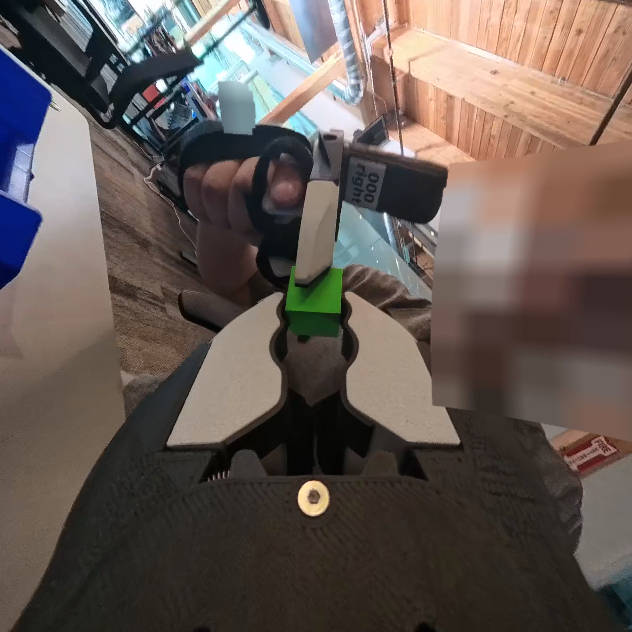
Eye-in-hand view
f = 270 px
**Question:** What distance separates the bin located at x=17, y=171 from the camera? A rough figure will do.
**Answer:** About 23 centimeters.

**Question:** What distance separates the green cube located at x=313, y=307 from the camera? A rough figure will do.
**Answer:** About 11 centimeters.

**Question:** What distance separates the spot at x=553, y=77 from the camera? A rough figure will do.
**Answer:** About 229 centimeters.

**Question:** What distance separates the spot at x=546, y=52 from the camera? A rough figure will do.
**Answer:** About 222 centimeters.

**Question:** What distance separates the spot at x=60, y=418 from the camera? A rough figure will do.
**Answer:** About 19 centimeters.

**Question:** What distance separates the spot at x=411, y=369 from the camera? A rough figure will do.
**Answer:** About 8 centimeters.

